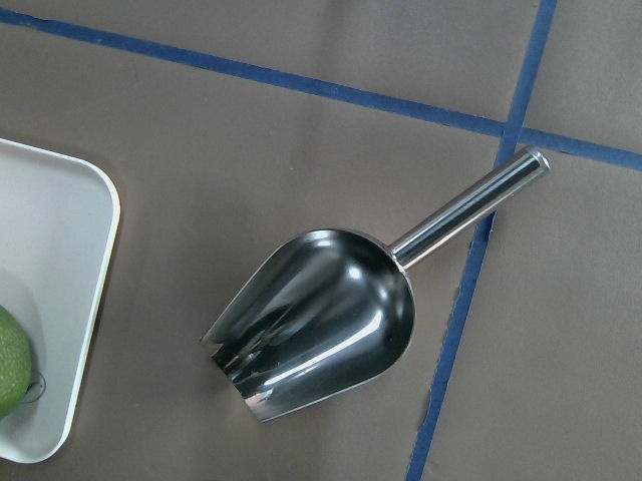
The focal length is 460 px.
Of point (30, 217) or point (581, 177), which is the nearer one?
point (581, 177)

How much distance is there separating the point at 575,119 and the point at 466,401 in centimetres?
19.6

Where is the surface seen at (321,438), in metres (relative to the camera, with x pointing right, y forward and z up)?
(-0.001, 0.322, -0.139)

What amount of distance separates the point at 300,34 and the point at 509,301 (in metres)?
0.225

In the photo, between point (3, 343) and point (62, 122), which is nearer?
point (3, 343)

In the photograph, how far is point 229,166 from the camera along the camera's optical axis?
0.320 m

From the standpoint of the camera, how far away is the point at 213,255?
32.4cm

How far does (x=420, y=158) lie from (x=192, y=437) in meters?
0.253

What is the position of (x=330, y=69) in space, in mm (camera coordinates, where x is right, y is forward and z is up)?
(6, 310, 113)

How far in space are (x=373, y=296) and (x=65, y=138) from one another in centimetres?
24.5

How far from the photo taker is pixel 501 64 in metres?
0.298

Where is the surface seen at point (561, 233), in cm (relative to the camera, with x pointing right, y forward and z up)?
(15.4, 29.9, 0.3)

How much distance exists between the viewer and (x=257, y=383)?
1.021 feet

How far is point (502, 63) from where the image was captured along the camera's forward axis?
0.298 metres

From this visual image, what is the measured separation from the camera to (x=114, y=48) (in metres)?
0.325

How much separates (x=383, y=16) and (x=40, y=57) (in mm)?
244

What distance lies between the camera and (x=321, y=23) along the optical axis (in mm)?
309

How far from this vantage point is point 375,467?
0.319 meters

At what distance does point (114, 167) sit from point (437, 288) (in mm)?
240

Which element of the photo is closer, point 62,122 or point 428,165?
point 428,165

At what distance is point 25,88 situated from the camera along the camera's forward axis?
333 millimetres
